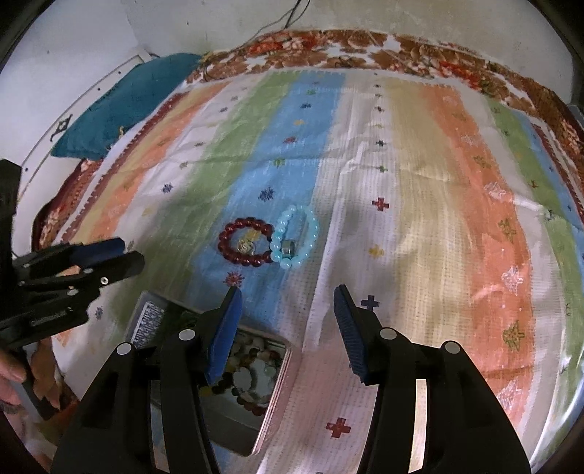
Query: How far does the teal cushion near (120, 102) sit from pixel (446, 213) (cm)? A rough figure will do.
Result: 93 cm.
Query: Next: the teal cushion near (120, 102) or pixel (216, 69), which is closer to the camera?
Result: The teal cushion near (120, 102).
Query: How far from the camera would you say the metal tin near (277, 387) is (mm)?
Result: 119 mm.
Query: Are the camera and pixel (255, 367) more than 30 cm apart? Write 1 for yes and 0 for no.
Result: 0
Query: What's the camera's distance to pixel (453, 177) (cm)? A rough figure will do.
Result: 24 cm.
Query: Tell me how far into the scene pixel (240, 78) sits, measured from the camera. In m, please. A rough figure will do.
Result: 0.54 m.
